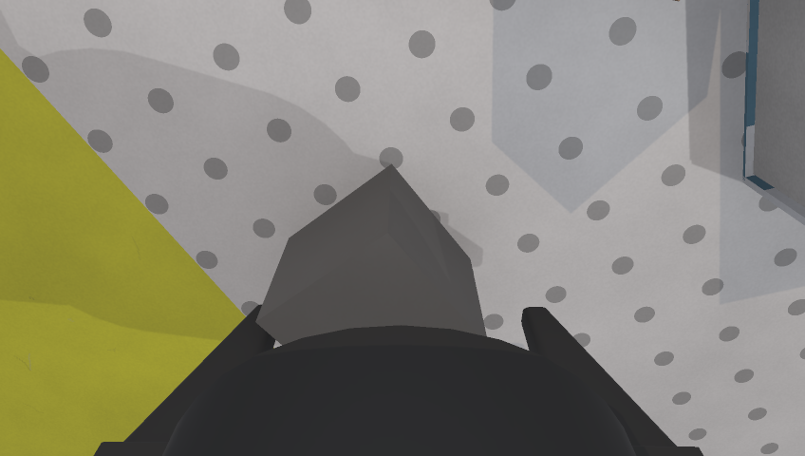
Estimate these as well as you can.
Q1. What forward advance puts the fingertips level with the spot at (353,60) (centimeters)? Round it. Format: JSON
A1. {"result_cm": 2}

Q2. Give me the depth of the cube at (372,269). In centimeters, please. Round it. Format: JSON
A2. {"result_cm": 11}

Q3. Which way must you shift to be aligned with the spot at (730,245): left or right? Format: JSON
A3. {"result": "right"}

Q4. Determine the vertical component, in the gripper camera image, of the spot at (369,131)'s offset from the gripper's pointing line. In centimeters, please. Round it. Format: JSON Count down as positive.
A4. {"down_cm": -4}

